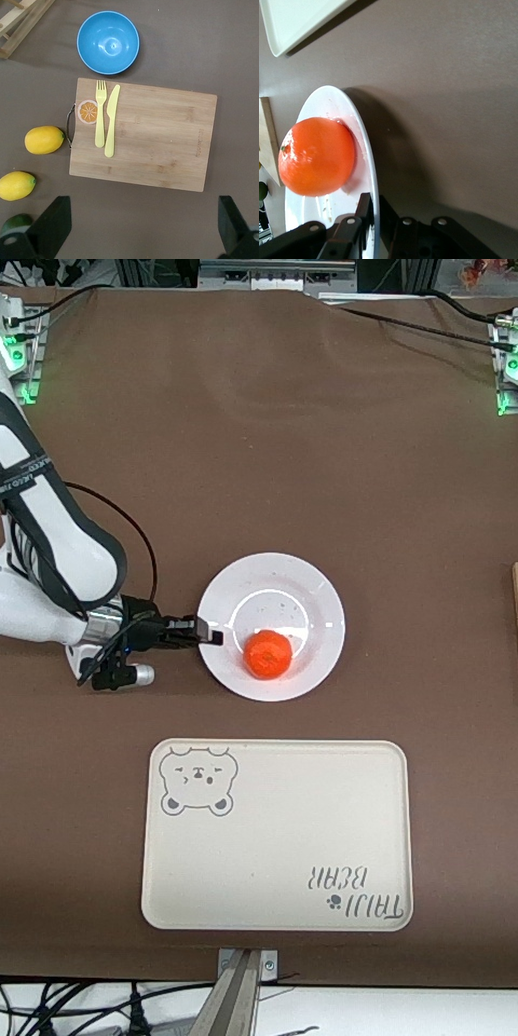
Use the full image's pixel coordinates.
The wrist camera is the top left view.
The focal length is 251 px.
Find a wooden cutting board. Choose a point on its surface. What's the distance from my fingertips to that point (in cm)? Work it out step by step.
Where the fingertips would meet: at (145, 201), depth ~ 16.4 cm
Wooden cutting board: at (159, 135), depth ~ 59.0 cm
Ahead = object depth - fingertip depth = 59.0 - 16.4 = 42.6 cm
Right of the fingertips ~ 0.6 cm
Down from the fingertips ~ 0.6 cm
Total distance = sqrt(ahead**2 + right**2 + down**2) = sqrt(42.6**2 + 0.6**2 + 0.6**2) = 42.6 cm
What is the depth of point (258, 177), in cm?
61.3
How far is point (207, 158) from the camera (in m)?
0.595
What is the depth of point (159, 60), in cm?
59.0
